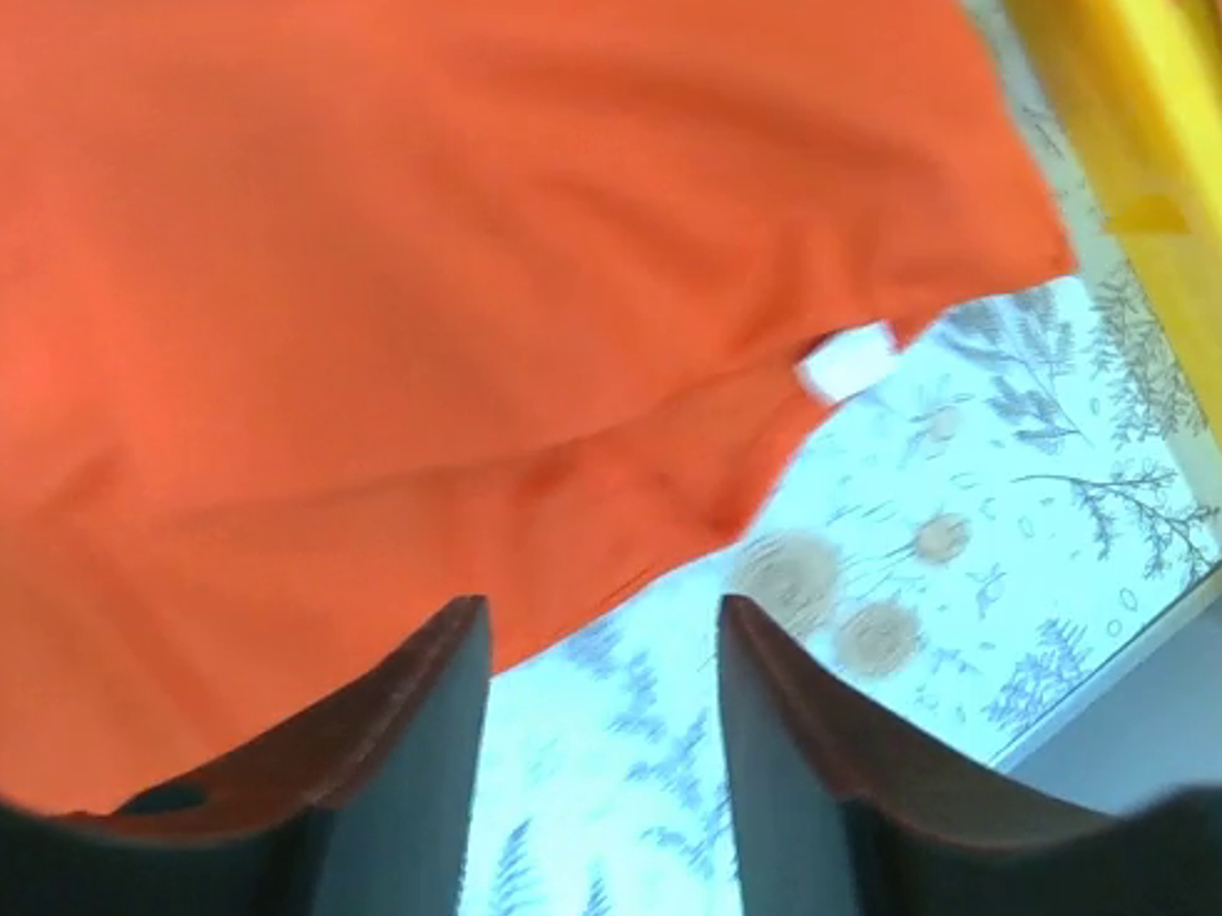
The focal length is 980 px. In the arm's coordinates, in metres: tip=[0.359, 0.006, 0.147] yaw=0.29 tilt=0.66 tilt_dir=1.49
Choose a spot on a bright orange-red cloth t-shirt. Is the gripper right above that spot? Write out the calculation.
Bright orange-red cloth t-shirt: at (322, 255)
Spot straight below the gripper: (481, 443)
Offset right in the image ≈ -0.038 m
Offset up in the image ≈ 0.049 m
Image right, in the arm's axes = (cos(yaw), sin(yaw)) = (cos(0.29), sin(0.29)) = (0.958, 0.286)
Image up, in the arm's axes = (-sin(yaw), cos(yaw)) = (-0.286, 0.958)
Move = offset right × image right + offset up × image up = -0.038 × (0.958, 0.286) + 0.049 × (-0.286, 0.958) = (-0.050, 0.036) m
Target = tip + move = (0.359, 0.006) + (-0.050, 0.036) = (0.309, 0.042) m
Length of the move = √((-0.050)² + 0.036²) = 0.062 m
Lined up (within 0.02 m)? 0.062 ≥ 0.02, so no
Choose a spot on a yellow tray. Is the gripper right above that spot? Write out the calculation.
Yellow tray: at (1131, 56)
Spot straight below the gripper: (481, 443)
Offset right in the image ≈ 0.143 m
Offset up in the image ≈ 0.094 m
Image right, in the arm's axes = (cos(yaw), sin(yaw)) = (cos(0.29), sin(0.29)) = (0.958, 0.286)
Image up, in the arm's axes = (-sin(yaw), cos(yaw)) = (-0.286, 0.958)
Move = offset right × image right + offset up × image up = 0.143 × (0.958, 0.286) + 0.094 × (-0.286, 0.958) = (0.110, 0.131) m
Target = tip + move = (0.359, 0.006) + (0.110, 0.131) = (0.469, 0.137) m
Length of the move = √(0.110² + 0.131²) = 0.171 m
Lined up (within 0.02 m)? 0.171 ≥ 0.02, so no
